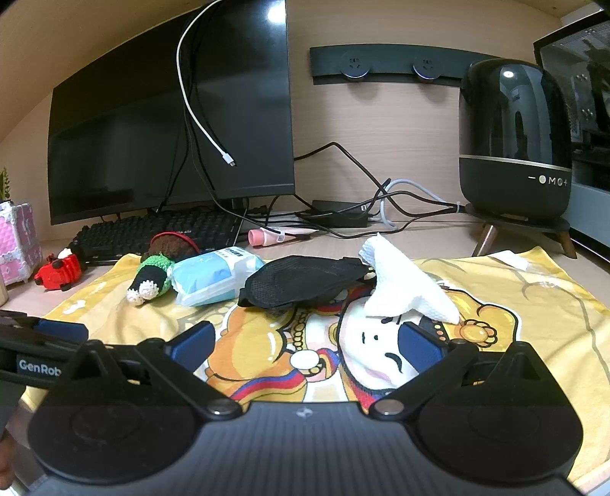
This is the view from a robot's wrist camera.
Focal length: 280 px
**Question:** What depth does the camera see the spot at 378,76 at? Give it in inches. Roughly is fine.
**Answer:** 19 in.

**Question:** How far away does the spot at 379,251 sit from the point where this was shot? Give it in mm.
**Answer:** 269 mm.

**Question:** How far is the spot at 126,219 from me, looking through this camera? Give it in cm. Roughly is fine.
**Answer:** 52 cm.

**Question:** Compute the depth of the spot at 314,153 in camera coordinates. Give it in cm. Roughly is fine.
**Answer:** 56 cm.

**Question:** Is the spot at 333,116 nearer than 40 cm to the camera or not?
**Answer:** No.

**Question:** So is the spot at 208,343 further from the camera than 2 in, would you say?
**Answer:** Yes.

